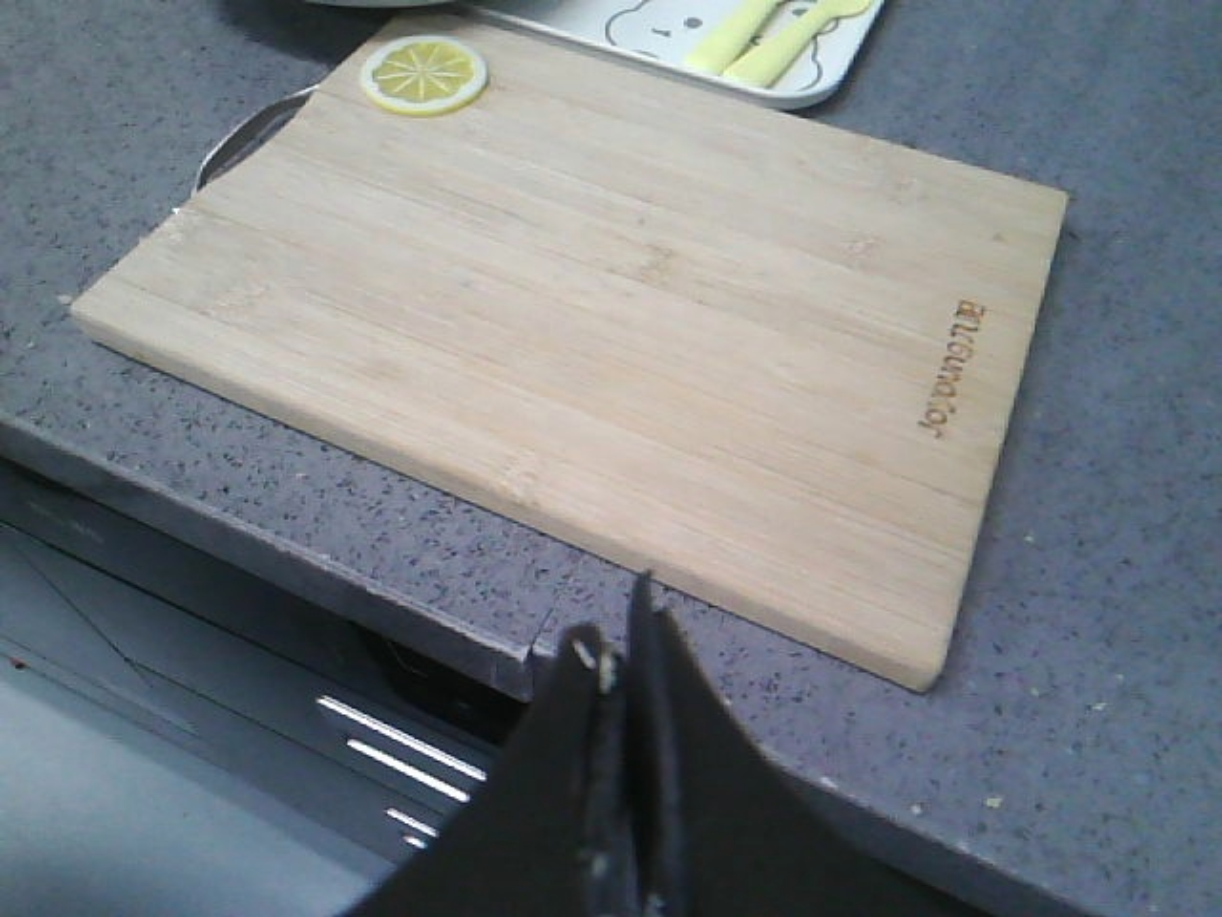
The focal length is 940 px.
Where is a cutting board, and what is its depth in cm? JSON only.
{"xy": [707, 335], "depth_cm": 34.8}
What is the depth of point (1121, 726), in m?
0.282
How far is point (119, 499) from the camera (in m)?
0.341
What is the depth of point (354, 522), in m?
0.317
